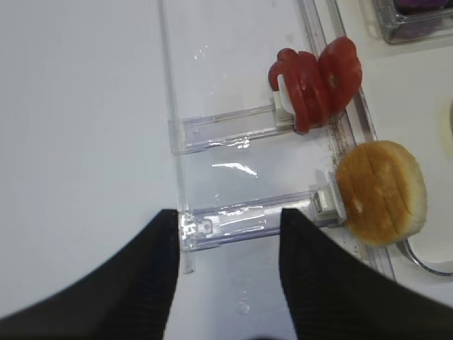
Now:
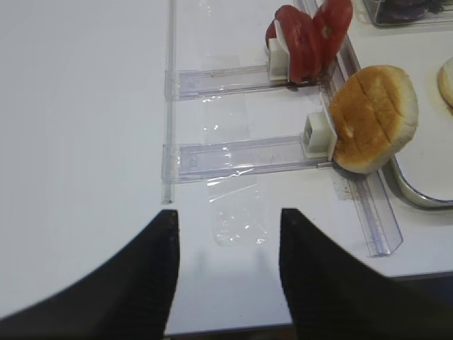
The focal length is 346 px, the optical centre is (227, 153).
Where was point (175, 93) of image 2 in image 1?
[181, 146]
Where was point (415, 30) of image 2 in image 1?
[431, 45]
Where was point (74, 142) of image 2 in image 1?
[93, 209]
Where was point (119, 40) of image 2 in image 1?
[115, 80]
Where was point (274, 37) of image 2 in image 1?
[277, 91]
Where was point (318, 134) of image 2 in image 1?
[328, 210]
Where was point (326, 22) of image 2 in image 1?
[333, 70]
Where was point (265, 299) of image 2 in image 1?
out of view
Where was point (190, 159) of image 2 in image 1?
[205, 224]
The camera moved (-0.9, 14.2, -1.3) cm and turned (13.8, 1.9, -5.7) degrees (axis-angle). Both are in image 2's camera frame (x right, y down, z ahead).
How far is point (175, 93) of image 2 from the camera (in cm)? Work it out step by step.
Match in image 1: (181, 146)
Lens distortion: small
Corrected for the turn = (181, 146) rotated by (-13.8, -1.9, 5.7) degrees = (165, 225)
Parallax in y = 225 - 93 = 132 px
Pixels from centre = 225 - 153 = 72 px
Depth = (focal length * move down - pixels from centre * move ahead) / parallax = (346 * 14.2 - 72 * (-1.3)) / 132 = (4913.2 - (-93.6)) / 132 = 5006.8 / 132 = 37.9 cm
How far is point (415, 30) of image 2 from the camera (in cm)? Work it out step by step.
Match in image 1: (431, 45)
Lens distortion: small
Corrected for the turn = (431, 45) rotated by (-13.8, -1.9, 5.7) degrees = (414, 151)
Parallax in y = 151 - 30 = 121 px
Pixels from centre = 151 - 153 = -2 px
Depth = (focal length * move down - pixels from centre * move ahead) / parallax = (346 * 14.2 - (-2) * (-1.3)) / 121 = (4913.2 - 2.6) / 121 = 4910.6 / 121 = 40.6 cm
